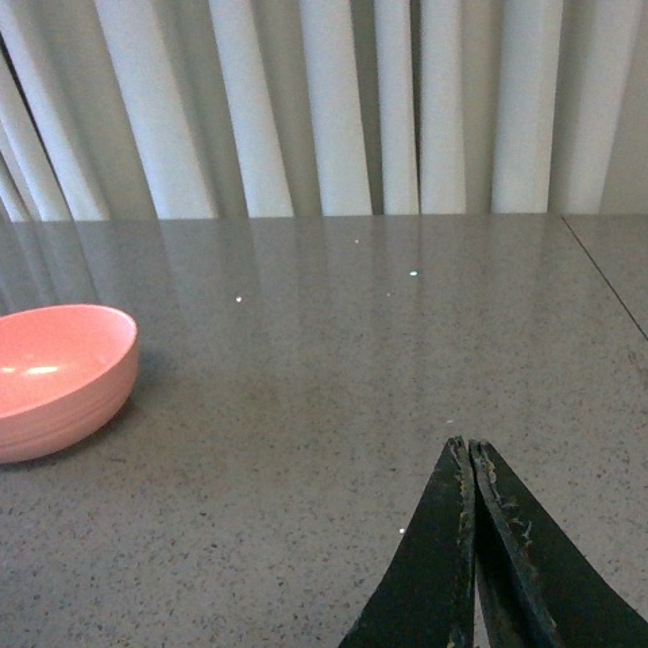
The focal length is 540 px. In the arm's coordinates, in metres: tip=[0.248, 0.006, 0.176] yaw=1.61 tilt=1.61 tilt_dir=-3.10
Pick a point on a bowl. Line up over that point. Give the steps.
Bowl: at (39, 381)
Going straight down, the gripper lands: below the image
Offset right in the image ≈ -0.278 m
Offset up in the image ≈ 0.242 m
Image right, in the arm's axes = (cos(yaw), sin(yaw)) = (cos(1.61), sin(1.61)) = (-0.039, 0.999)
Image up, in the arm's axes = (-sin(yaw), cos(yaw)) = (-0.999, -0.039)
Move = offset right × image right + offset up × image up = -0.278 × (-0.039, 0.999) + 0.242 × (-0.999, -0.039) = (-0.231, -0.287) m
Goal = tip + move = (0.248, 0.006) + (-0.231, -0.287) = (0.017, -0.281) m
Distance to move = √((-0.231)² + (-0.287)²) = 0.368 m
Lined up before moving (within 0.02 m)? 0.368 ≥ 0.02, so no
